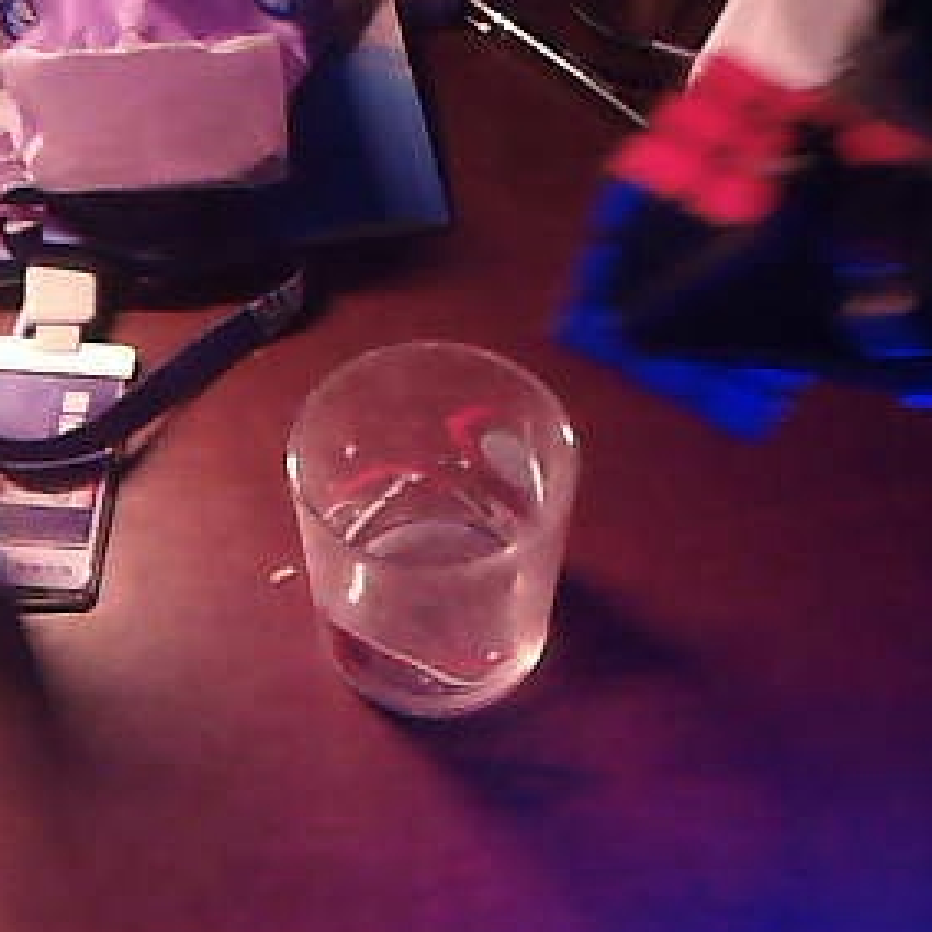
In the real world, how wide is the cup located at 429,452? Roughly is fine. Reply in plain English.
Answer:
The breadth of the cup located at 429,452 is about 7 centimetres.
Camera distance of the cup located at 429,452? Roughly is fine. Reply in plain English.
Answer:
From the lens, the cup located at 429,452 is about 46 centimetres away.
